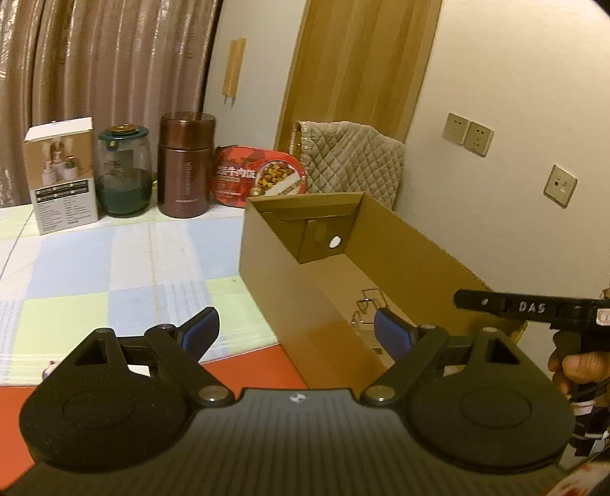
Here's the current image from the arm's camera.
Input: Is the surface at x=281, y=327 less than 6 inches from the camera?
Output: no
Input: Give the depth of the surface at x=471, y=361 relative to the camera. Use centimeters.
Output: approx. 6.6 centimeters
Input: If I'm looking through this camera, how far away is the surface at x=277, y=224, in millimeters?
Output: approx. 408 millimeters
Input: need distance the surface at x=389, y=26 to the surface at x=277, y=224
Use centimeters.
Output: approx. 69.7 centimeters
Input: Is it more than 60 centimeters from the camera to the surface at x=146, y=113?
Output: yes
